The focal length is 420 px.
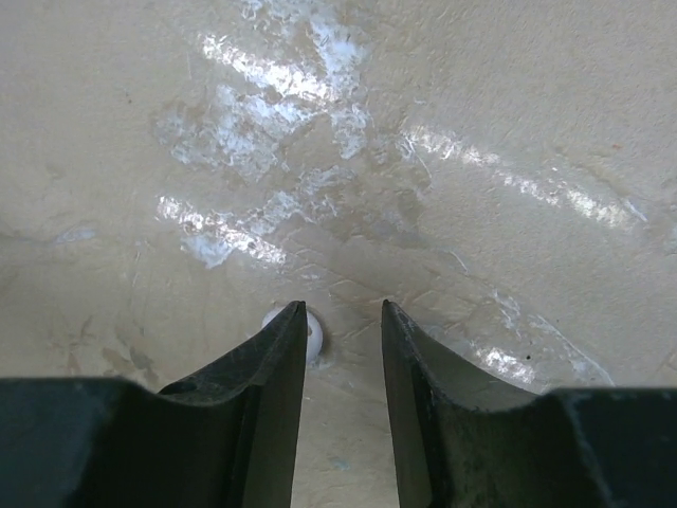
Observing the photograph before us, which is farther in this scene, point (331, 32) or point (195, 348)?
point (195, 348)

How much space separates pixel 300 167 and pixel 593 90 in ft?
0.381

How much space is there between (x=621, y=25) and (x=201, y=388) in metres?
0.181

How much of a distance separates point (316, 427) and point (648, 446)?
0.178 metres

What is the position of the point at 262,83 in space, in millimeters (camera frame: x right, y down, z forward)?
(-35, -74, 173)

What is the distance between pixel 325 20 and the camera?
16.6cm

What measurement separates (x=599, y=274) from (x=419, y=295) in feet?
0.232

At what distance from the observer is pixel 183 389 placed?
0.072 meters

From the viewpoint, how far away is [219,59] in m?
0.175

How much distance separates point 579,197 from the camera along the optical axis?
0.159 meters

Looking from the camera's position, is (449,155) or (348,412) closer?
(449,155)

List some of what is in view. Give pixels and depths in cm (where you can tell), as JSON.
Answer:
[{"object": "earbud", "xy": [314, 337]}, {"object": "table", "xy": [476, 159], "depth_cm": 16.4}]

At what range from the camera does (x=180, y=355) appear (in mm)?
200

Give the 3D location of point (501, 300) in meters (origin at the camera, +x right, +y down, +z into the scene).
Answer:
(0.064, 0.016, 0.170)

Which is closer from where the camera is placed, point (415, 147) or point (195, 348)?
point (415, 147)

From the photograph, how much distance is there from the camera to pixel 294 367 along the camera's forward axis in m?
0.111

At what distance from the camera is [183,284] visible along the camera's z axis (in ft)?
0.635

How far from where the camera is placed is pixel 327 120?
0.171 metres
